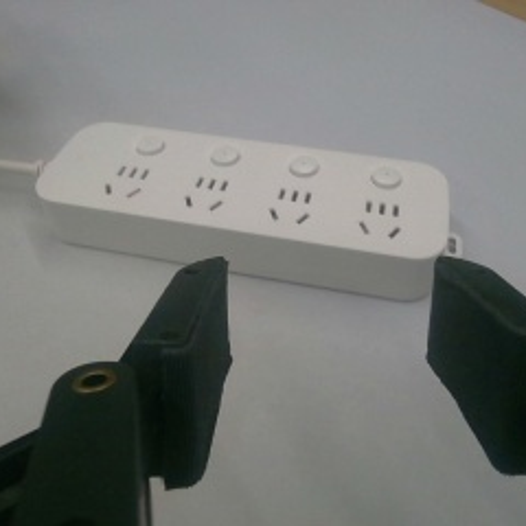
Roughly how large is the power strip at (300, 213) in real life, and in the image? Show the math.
True span ≈ 20.3 cm
Edges: (42, 170), (448, 238)
Apparent span = √((448 - 42)² + (238 - 170)²) = 412 px
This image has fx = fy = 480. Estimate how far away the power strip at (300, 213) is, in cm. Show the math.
Distance from the camera = focal length · true span / apparent span = 480 · 20.3 / 412 = 23.7 cm
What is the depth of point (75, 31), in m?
0.411
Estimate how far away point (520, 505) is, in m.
0.172
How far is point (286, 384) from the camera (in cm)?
20.2
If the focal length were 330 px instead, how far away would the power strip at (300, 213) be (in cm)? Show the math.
Distance from the camera = focal length · true span / apparent span = 330 · 20.3 / 412 = 16.3 cm
